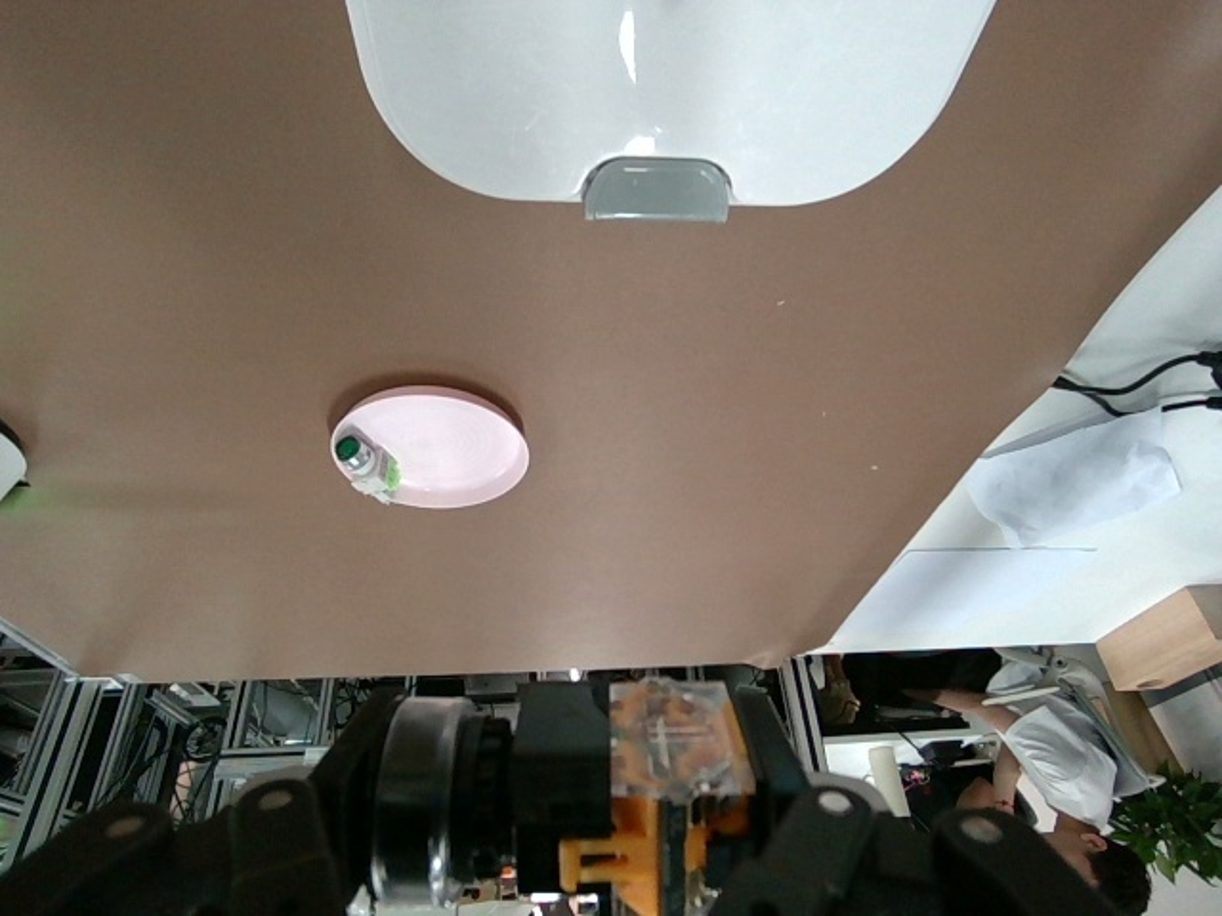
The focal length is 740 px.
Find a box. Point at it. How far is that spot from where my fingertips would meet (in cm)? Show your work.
Where the fingertips would meet: pixel (570, 745), depth ≈ 16.4 cm
Box: pixel (671, 84), depth ≈ 28.5 cm
Forward = object depth − fingertip depth = 28.5 − 16.4 = 12.1 cm
Right of the fingertips ≈ 3.1 cm
Down from the fingertips ≈ -21.0 cm
Total distance = √(forward² + right² + down²) = √(12.1² + 3.1² + (-21.0)²) = 24.4 cm
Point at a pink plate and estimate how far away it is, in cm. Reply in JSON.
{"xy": [461, 447], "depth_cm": 70.7}
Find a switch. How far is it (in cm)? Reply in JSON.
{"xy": [657, 804], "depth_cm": 11.5}
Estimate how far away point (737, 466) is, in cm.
79.5
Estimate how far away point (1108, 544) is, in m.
1.040
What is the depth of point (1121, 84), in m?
0.462
